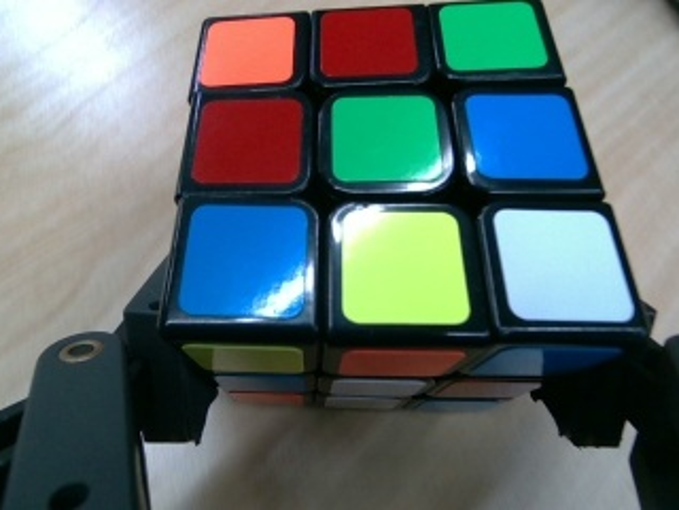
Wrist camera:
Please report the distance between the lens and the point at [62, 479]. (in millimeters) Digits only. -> 45
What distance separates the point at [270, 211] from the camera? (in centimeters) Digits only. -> 6.2
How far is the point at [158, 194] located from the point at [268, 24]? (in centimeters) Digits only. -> 6.6
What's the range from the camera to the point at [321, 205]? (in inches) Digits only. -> 2.6
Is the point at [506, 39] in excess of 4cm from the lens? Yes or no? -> Yes
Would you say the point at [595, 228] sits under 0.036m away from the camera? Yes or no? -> No
